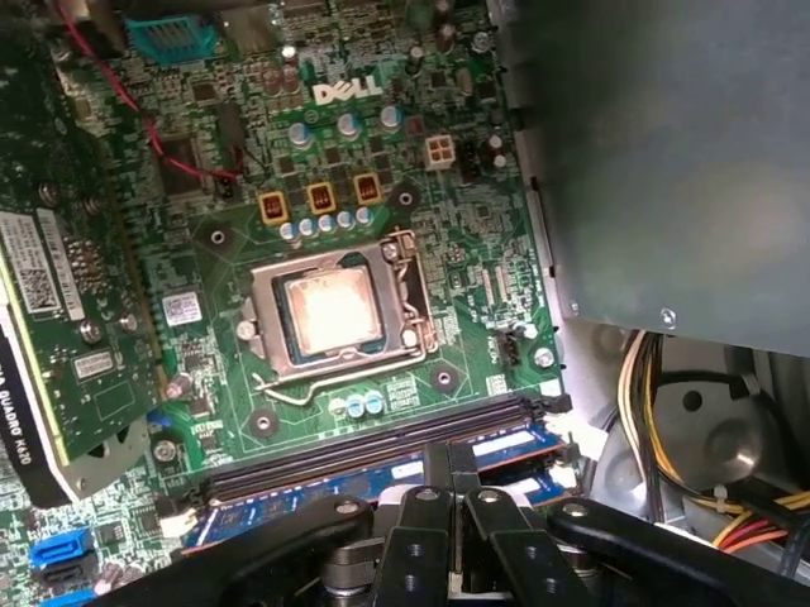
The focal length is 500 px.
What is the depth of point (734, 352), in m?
0.233
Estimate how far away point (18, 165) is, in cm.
13.2
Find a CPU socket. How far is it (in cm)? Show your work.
Location: (344, 312)
Opposite edges: (246, 338), (426, 292)
Apparent size = sqrt((426 - 246)^2 + (338 - 292)^2) = 186 px
Physical size ≈ 7.3 cm
Distance from the camera = focal length * physical size / apparent size = 500 * 7.3 / 186 = 19.6 cm
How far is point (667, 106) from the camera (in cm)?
12.7
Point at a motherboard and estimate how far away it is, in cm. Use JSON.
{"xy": [271, 262], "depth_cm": 19.5}
